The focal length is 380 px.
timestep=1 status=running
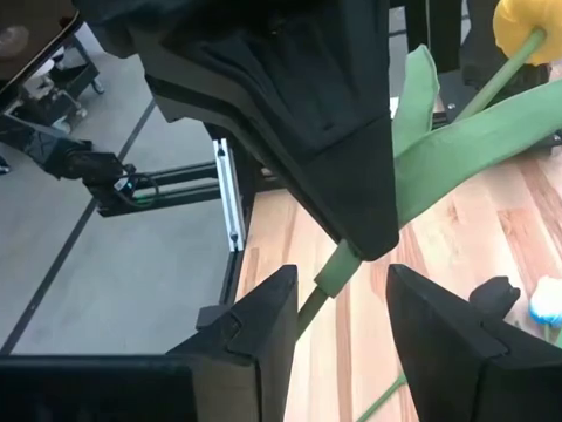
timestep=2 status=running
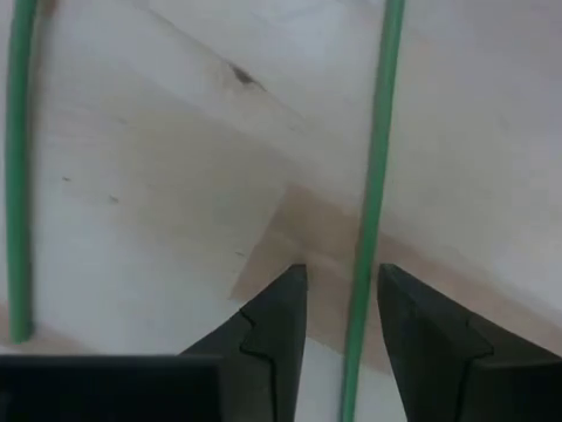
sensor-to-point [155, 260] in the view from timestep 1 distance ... 189.5 centimeters
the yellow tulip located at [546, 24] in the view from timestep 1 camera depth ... 12.6 centimeters
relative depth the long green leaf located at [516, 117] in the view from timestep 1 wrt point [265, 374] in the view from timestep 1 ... 4.5 centimeters
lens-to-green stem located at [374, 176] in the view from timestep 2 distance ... 10.3 centimeters
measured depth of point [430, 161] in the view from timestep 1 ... 11.4 centimeters
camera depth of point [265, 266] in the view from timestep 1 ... 49.3 centimeters
